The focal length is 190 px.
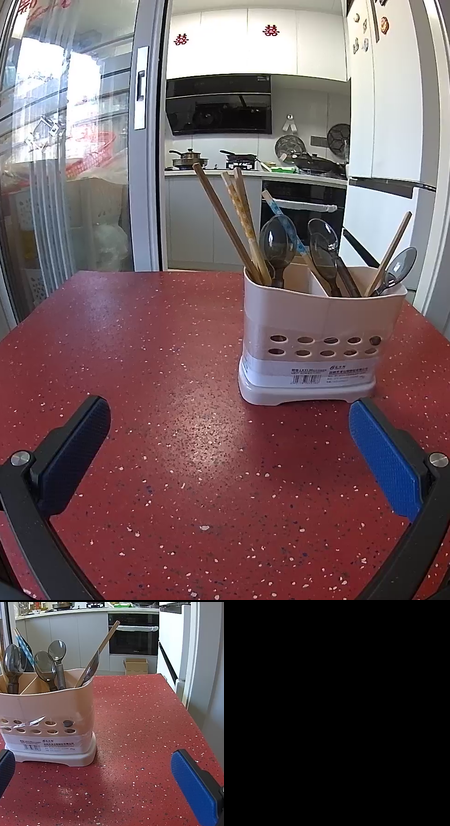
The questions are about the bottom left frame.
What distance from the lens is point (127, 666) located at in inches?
71.29

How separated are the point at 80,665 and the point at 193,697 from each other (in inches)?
69.04

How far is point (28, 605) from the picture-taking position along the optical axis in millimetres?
2014

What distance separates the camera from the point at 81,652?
6.527 ft

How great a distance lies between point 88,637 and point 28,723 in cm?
185.1

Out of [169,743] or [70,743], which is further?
[169,743]

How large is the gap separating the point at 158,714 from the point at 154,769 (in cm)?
16.1

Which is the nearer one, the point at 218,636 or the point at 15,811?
the point at 15,811

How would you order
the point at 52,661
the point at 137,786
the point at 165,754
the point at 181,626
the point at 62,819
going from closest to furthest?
the point at 62,819 → the point at 137,786 → the point at 52,661 → the point at 165,754 → the point at 181,626

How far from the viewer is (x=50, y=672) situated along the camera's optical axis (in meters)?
0.268

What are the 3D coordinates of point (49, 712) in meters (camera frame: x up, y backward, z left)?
(0.001, -0.225, 0.078)

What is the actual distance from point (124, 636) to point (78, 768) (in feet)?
5.856

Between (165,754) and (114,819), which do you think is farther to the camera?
(165,754)

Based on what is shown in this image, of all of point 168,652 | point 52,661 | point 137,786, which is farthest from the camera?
point 168,652

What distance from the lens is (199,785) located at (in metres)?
0.077

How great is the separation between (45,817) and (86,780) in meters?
0.083

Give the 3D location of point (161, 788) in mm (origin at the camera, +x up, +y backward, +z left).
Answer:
(-106, -243, -73)

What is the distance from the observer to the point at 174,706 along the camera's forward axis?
435 mm

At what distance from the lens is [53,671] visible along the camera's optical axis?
27.0 centimetres

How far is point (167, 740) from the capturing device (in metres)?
0.331

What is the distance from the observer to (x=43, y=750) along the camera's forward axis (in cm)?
26.4

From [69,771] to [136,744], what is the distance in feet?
0.405

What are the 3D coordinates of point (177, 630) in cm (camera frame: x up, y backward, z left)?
(31.2, -63.3, -26.0)
